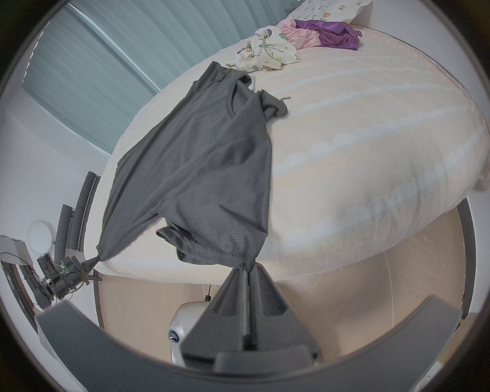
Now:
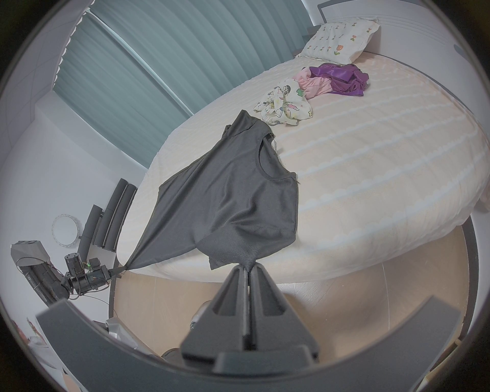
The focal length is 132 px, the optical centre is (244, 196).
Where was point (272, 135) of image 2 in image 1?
[250, 79]
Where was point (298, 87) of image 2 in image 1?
[281, 32]
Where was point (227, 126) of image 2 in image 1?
[195, 82]
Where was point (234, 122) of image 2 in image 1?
[203, 76]
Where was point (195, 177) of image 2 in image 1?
[150, 145]
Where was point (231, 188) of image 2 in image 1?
[191, 146]
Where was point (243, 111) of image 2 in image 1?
[213, 62]
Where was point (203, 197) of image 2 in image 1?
[155, 166]
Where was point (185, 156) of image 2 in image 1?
[146, 128]
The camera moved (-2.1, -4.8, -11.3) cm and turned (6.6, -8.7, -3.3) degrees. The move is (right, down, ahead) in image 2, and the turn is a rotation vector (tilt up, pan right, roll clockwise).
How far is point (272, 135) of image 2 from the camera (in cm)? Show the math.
In image 1: (250, 79)
Lens distortion: too large to triangulate
Estimated depth ≈ 37.4 cm
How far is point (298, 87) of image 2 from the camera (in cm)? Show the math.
In image 1: (281, 32)
Lens distortion: too large to triangulate
Estimated depth ≈ 33.2 cm
